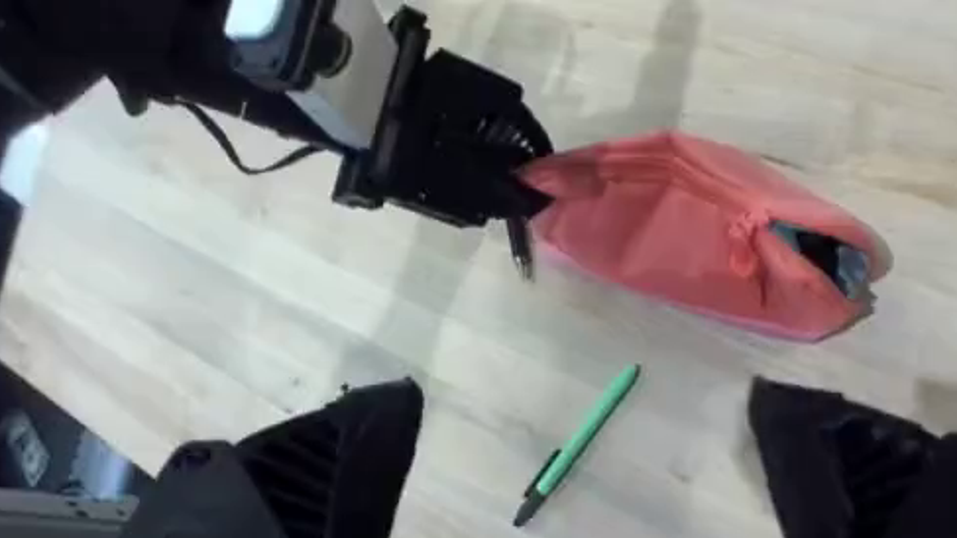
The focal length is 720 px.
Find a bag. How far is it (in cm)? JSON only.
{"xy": [675, 215], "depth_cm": 41.1}
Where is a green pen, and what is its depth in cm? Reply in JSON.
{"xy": [553, 474], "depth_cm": 50.0}
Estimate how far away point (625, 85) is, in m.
0.499
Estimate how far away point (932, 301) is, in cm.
40.8
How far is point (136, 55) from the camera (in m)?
0.305
